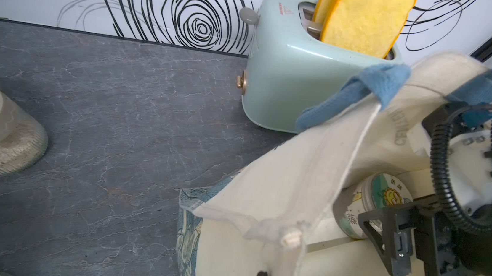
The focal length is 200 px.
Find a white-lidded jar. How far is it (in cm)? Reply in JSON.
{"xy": [380, 192], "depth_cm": 27.3}
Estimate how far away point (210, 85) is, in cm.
38.7
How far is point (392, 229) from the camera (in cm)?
18.6
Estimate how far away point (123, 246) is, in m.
0.248
